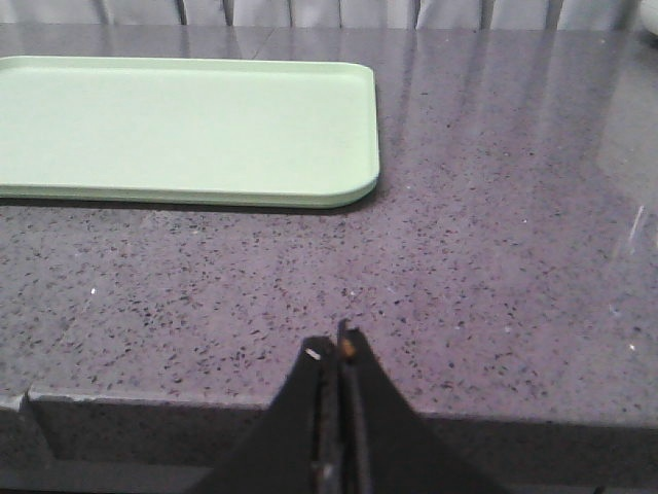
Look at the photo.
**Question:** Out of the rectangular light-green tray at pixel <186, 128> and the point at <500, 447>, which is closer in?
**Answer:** The point at <500, 447>

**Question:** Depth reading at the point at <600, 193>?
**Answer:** 30.4 cm

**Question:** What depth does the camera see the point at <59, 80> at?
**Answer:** 47.9 cm

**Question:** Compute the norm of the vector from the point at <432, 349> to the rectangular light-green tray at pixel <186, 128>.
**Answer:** 26.4 cm

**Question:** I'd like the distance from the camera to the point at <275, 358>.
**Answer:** 19.5 cm

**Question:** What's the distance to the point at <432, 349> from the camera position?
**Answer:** 19.9 cm

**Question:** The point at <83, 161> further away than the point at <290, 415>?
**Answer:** Yes

